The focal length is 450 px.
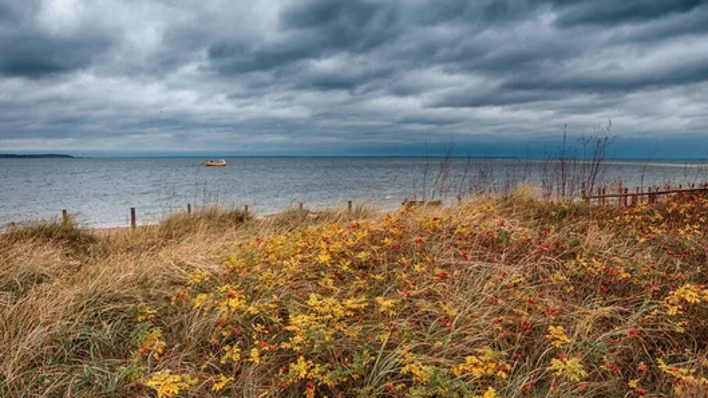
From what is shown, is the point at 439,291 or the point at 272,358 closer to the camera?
the point at 272,358

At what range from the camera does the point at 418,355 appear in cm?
292

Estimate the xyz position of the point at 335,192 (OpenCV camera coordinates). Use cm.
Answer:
(-196, -67, 4632)

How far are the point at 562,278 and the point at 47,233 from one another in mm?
9661

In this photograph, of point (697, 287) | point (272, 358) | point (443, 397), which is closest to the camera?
point (443, 397)

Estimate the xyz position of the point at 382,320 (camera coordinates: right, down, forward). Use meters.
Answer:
(0.22, 0.97, 3.56)

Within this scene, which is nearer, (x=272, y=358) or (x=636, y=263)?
(x=272, y=358)

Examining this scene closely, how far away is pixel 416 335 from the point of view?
3.38 meters

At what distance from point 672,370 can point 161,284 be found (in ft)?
14.4

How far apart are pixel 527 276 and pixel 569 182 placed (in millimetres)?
7619

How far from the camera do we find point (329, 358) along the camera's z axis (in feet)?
9.90

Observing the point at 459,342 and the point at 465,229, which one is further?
the point at 465,229

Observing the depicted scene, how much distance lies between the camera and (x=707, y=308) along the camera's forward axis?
4008 millimetres

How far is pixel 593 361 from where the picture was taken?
3210 mm

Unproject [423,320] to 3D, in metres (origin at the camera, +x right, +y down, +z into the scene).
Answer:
(0.55, 0.96, 3.56)

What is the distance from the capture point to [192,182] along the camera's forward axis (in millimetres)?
67160

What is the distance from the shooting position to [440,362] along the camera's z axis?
2947 mm

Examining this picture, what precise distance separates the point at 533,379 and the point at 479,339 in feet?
1.86

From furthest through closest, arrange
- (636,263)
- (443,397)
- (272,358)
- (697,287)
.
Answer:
1. (636,263)
2. (697,287)
3. (272,358)
4. (443,397)

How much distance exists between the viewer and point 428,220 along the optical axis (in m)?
5.67

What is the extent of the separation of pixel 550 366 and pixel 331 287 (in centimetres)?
174

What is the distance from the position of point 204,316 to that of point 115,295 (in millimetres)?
1210

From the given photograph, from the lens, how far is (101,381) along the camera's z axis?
3.11 m
